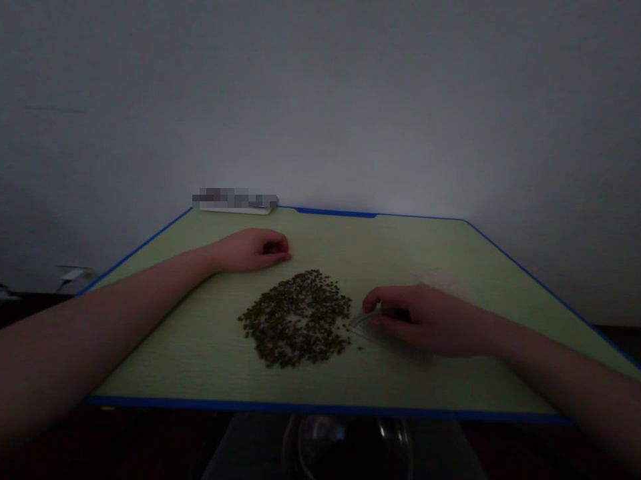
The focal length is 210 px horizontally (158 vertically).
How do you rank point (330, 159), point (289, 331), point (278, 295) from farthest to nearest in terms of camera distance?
point (330, 159)
point (278, 295)
point (289, 331)

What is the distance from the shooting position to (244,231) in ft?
1.01

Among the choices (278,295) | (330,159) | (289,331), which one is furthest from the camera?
(330,159)

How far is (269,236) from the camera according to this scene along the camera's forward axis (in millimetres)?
311

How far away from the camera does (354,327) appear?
9.60 inches

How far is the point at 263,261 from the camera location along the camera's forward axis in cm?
30.5

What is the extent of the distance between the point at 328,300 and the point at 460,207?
0.44m

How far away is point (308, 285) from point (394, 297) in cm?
11.5

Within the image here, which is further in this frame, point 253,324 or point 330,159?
point 330,159

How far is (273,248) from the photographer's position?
34.2cm

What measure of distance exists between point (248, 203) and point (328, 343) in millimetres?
386

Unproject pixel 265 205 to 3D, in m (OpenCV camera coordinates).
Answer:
(-0.126, -0.104, 0.481)

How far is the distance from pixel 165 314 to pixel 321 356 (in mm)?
175

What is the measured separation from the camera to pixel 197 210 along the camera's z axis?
1.452ft

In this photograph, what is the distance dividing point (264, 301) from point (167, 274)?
11.4cm

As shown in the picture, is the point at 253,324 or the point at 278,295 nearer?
the point at 253,324

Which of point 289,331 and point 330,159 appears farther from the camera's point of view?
point 330,159

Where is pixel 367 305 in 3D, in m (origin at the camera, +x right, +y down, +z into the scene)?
(0.053, 0.099, 0.242)

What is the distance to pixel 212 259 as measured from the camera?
0.26 metres

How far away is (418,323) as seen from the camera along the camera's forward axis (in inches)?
8.08

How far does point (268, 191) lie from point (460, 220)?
0.47 metres

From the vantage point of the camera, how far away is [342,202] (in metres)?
0.51

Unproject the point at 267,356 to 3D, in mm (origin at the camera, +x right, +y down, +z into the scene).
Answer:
(-53, 153, 207)
